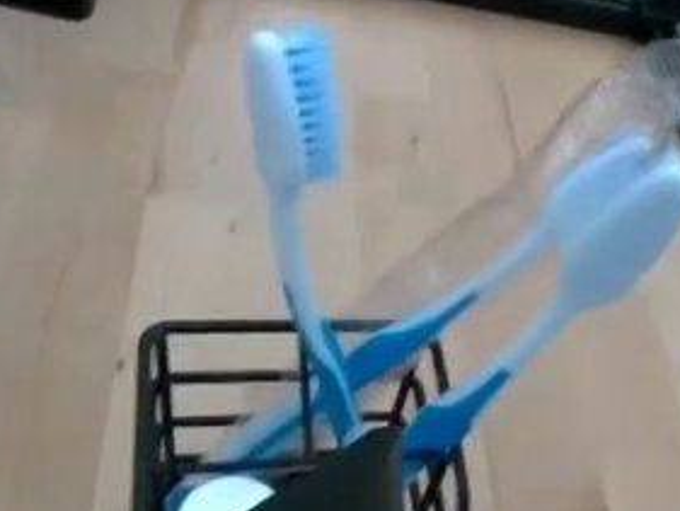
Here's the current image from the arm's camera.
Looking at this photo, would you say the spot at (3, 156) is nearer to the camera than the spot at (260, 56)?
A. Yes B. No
B.
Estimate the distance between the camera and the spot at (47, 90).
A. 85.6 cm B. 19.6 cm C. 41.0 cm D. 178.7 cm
C.
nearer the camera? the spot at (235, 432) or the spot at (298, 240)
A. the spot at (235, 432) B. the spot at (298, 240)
B.
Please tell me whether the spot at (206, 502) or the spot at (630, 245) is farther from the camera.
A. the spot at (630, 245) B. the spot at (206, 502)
B.
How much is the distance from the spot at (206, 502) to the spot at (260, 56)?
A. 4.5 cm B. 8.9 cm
B.
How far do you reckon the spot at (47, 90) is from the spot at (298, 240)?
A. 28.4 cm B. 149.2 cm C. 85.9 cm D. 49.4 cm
A.
